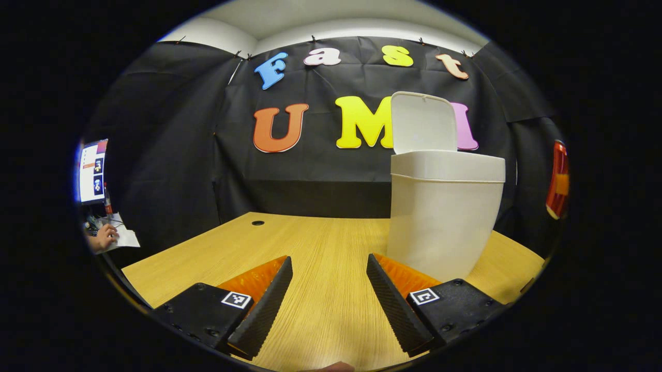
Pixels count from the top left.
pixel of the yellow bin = not in this picture
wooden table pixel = [310, 242]
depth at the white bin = 7.0 inches
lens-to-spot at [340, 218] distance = 26.8 inches
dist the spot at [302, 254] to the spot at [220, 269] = 8.4 inches
